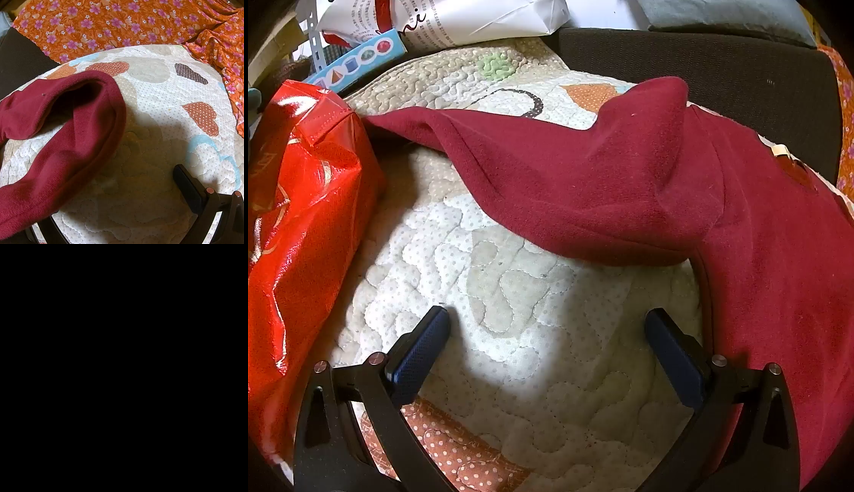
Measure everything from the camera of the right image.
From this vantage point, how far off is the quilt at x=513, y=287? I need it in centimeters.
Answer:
10.4 cm
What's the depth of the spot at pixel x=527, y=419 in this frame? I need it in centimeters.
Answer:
7.1 cm
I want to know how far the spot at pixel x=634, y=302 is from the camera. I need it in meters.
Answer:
0.100 m
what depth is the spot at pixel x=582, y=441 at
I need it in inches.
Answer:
2.6 in
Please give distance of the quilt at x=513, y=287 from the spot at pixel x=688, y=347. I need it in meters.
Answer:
0.077 m
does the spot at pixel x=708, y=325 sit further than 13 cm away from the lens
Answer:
no
